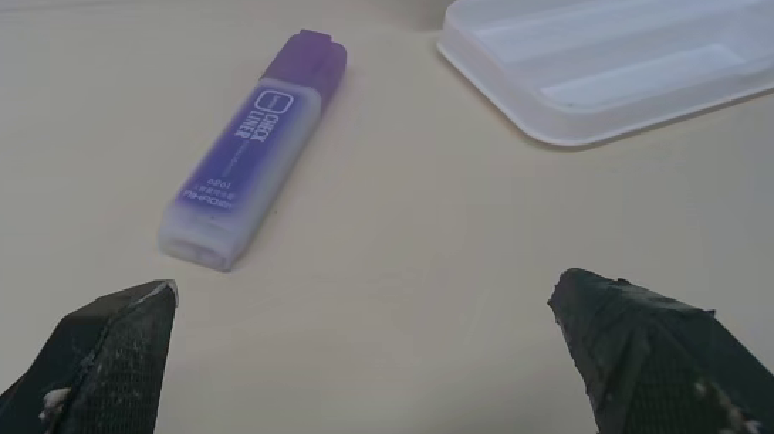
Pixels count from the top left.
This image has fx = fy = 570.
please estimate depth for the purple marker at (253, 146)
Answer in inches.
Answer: 7.0 in.
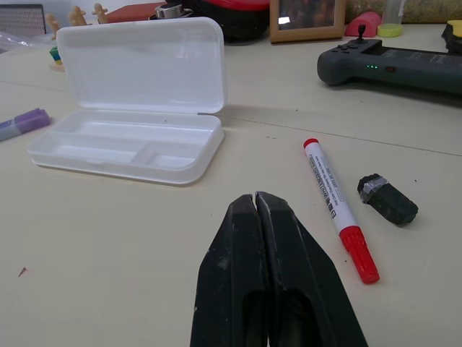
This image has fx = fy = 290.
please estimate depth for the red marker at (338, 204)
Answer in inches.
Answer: 7.5 in.
